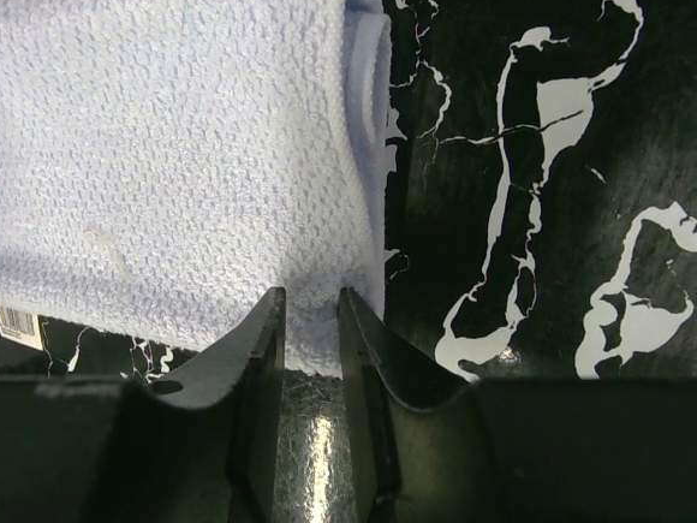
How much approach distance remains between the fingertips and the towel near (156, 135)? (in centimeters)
4.3 cm.
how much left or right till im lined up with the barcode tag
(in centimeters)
Left by 15.0 cm.
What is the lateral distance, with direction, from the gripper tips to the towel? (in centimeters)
Left by 5.0 cm.
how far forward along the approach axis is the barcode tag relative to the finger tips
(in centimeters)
3.8 cm.
